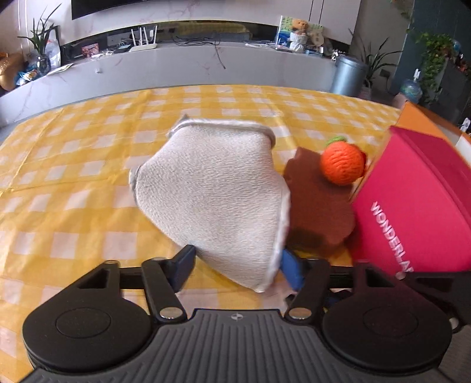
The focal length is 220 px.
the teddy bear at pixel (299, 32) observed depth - 1.31 m
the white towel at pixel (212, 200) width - 0.11 m
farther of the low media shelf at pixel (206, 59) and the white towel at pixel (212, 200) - The low media shelf
